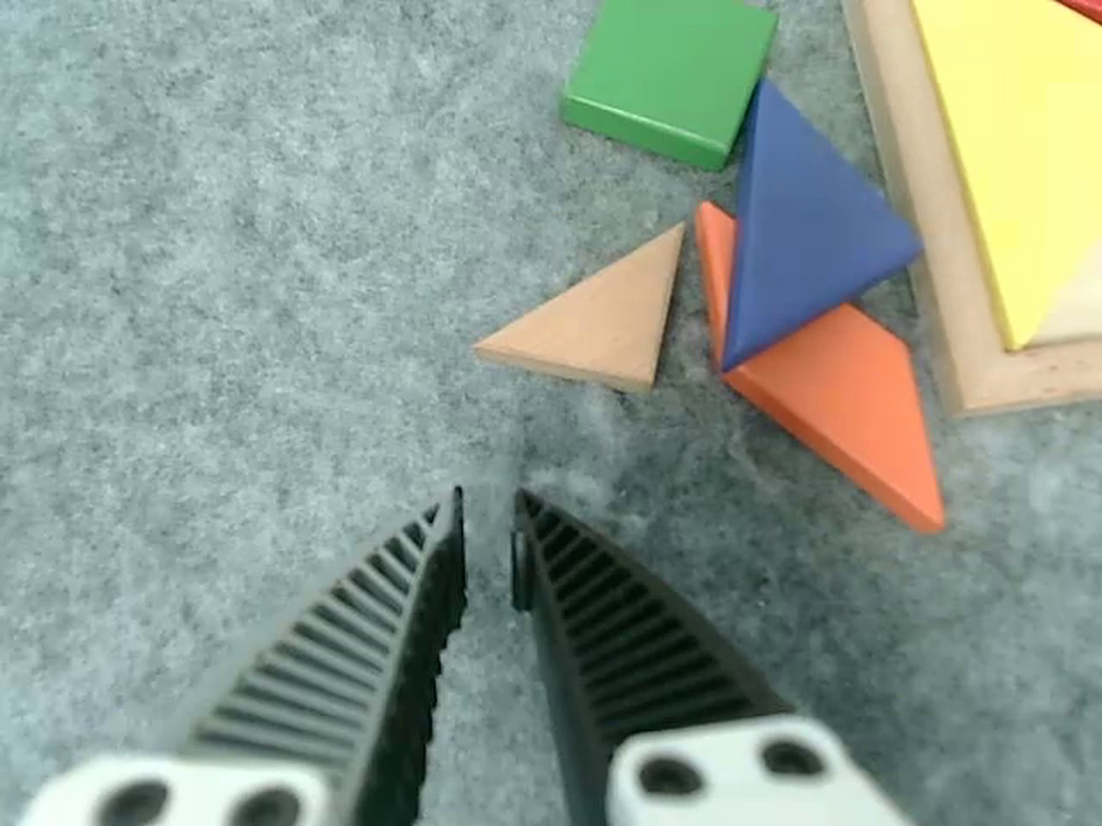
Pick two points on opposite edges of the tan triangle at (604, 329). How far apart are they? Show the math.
Actual span ≈ 2.4 cm
Opposite edges: (577, 282), (640, 389)
Span in pixels = √((640 − 577)² + (389 − 282)²) = 124 px
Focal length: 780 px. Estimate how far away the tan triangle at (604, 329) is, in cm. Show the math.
Distance from the camera = focal length × actual span / span in pixels = 780 × 2.4 / 124 = 15.1 cm
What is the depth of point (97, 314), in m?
0.17
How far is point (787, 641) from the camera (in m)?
0.14
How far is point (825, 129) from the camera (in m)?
0.17
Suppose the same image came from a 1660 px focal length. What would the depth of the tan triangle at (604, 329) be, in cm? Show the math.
Distance from the camera = focal length × actual span / span in pixels = 1660 × 2.4 / 124 = 32.1 cm
